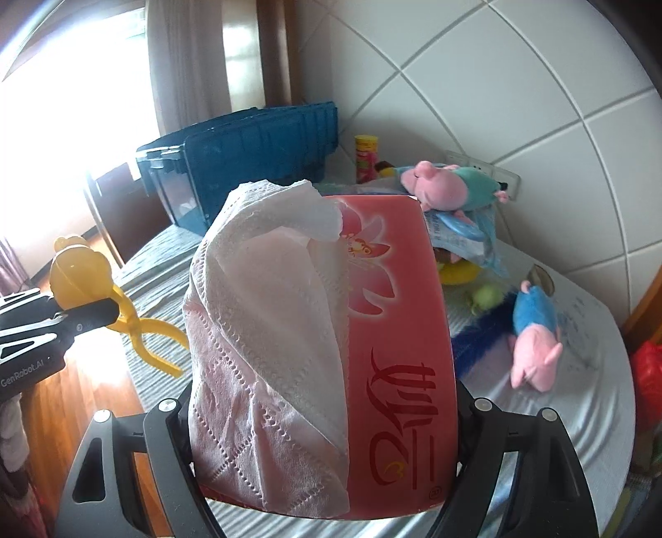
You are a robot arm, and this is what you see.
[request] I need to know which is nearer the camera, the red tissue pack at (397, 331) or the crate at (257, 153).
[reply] red tissue pack
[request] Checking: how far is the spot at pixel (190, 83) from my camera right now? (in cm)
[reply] 115.5
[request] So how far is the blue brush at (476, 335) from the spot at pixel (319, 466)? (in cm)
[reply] 41.0
